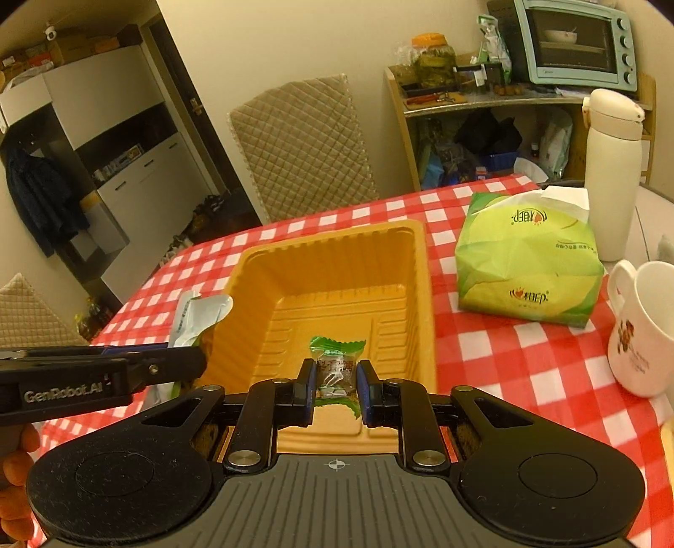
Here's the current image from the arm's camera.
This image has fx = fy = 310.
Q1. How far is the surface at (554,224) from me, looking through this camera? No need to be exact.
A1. 20 cm

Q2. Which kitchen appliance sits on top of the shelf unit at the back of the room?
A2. A toaster oven sits on top of the shelf unit.

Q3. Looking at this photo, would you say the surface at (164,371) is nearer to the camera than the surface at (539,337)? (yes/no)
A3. Yes

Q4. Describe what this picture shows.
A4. A gripper holds a small wrapped item in front of a yellow-orange tray, with a mug, a bottle and a green pack nearby in a room with chairs and shelves.

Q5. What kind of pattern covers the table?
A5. The table is covered with a red and white checkered pattern.

